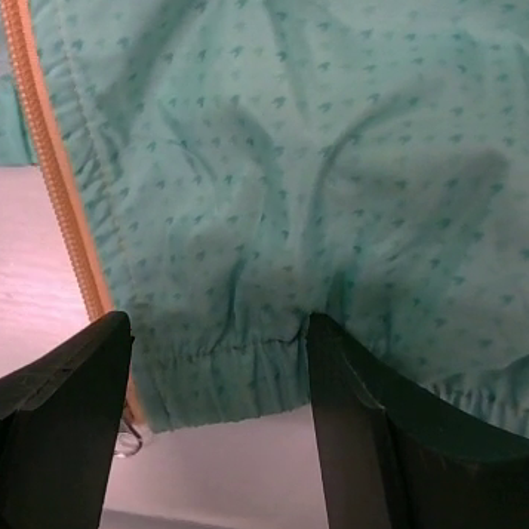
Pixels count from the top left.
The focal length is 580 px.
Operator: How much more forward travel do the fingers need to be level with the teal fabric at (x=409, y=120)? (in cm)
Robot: Roughly 2.1cm.
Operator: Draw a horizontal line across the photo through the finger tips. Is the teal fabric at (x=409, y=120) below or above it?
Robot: Above.
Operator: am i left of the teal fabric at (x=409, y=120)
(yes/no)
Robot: yes
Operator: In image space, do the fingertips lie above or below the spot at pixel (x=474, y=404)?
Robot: Above.
